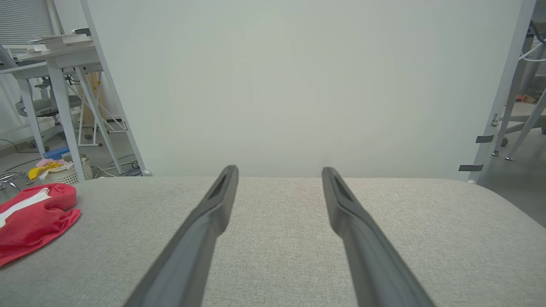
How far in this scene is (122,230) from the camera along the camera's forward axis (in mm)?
358

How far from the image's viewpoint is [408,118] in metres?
0.581

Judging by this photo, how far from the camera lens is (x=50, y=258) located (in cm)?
31.4

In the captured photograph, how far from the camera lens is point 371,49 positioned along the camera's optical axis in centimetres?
52.7

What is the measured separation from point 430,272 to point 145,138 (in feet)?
2.979

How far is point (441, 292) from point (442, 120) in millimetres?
507

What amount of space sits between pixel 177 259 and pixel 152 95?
2.608 feet

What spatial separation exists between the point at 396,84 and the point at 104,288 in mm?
720

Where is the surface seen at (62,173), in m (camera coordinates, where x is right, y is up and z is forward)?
(-1.279, -0.128, 1.227)

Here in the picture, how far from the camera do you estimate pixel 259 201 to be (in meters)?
0.408

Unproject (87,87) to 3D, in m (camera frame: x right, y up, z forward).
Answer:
(-1.145, 0.405, 1.257)

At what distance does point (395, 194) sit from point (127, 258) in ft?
1.545

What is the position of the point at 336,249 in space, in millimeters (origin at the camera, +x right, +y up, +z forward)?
(91, -135, 290)

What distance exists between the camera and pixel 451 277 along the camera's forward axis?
23.9 cm

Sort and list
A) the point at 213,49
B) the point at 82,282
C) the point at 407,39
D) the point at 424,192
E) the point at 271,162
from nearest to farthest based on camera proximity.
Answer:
the point at 82,282 < the point at 424,192 < the point at 407,39 < the point at 213,49 < the point at 271,162

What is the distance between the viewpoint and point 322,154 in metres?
0.679

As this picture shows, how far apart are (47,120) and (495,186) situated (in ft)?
13.297

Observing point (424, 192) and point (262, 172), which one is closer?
point (424, 192)

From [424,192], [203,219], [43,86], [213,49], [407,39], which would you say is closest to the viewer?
[203,219]

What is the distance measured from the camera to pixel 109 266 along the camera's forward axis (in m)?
0.293

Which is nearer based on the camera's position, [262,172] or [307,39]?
[307,39]

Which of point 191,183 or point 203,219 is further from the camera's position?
point 191,183

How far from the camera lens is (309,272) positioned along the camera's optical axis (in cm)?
26.2
